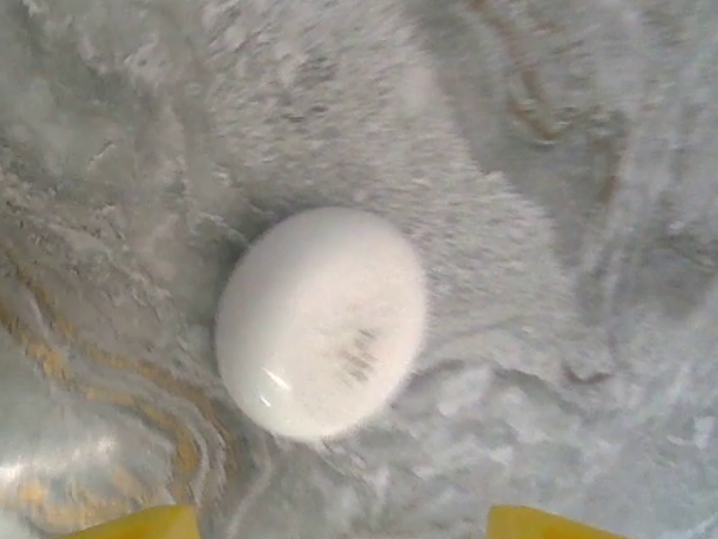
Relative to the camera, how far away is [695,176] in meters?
0.279

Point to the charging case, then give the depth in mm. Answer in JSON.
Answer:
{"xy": [322, 320], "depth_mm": 131}

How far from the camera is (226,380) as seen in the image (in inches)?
5.19

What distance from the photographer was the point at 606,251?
247 mm

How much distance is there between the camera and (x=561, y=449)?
27.3cm

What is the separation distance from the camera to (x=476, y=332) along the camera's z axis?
20.6 cm

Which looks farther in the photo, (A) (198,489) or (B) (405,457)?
(B) (405,457)

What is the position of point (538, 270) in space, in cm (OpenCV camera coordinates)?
(5.8, 0.0, 21.9)

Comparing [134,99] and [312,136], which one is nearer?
[134,99]

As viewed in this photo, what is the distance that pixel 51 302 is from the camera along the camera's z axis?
0.113m

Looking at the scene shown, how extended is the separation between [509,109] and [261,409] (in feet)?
0.355

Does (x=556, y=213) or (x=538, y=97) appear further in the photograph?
(x=556, y=213)

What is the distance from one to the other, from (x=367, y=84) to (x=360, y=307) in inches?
1.97

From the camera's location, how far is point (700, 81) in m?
0.257

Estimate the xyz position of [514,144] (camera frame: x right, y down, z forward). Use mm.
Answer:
(44, -35, 191)

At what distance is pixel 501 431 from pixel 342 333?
122 mm

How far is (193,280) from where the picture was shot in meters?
0.131

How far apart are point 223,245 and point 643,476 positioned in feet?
0.997
